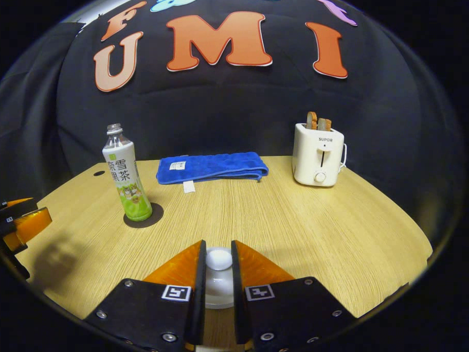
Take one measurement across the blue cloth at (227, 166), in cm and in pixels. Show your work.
Real size ≈ 36.5 cm
Edges: (158, 170), (266, 165)
Apparent size = √((266 - 158)² + (170 - 165)²) = 108 px
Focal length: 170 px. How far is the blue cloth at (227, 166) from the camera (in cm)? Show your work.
Depth = focal length × real size / apparent size = 170 × 36.5 / 108 = 57.5 cm
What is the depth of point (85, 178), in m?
0.529
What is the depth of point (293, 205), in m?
0.351
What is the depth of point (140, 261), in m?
0.211
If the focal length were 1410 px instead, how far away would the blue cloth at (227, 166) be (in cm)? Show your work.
Depth = focal length × real size / apparent size = 1410 × 36.5 / 108 = 476.5 cm
